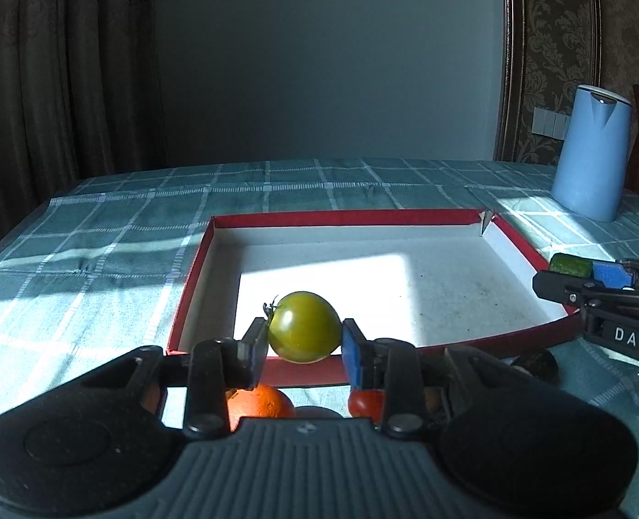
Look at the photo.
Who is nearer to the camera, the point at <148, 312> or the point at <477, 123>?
The point at <148, 312>.
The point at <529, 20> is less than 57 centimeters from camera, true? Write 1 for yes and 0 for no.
0
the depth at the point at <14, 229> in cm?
37.6 centimeters.
